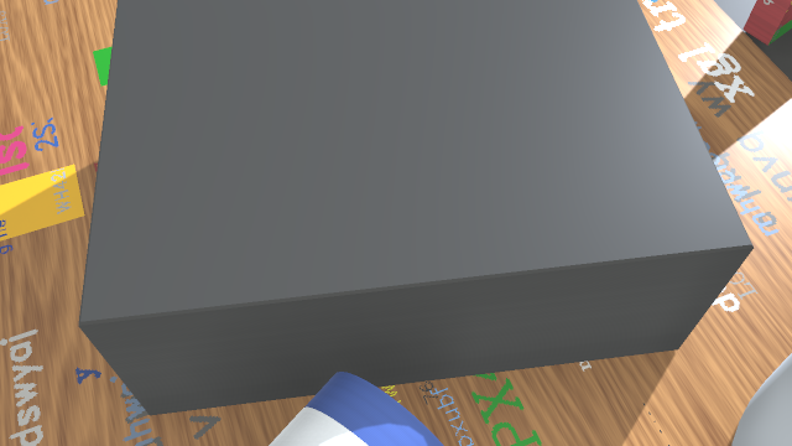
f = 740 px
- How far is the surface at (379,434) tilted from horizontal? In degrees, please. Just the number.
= 3
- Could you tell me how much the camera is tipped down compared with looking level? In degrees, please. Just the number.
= 56
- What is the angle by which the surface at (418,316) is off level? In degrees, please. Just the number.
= 90
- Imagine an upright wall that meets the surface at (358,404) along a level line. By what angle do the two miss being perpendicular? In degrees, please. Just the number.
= 20
